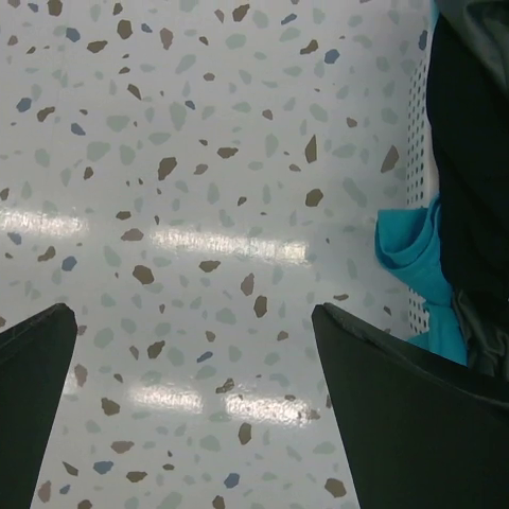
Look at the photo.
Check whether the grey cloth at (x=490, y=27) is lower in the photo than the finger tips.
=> No.
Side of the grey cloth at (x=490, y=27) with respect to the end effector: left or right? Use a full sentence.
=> Aligning the TCP with the grey cloth at (x=490, y=27) requires a shift to the right.
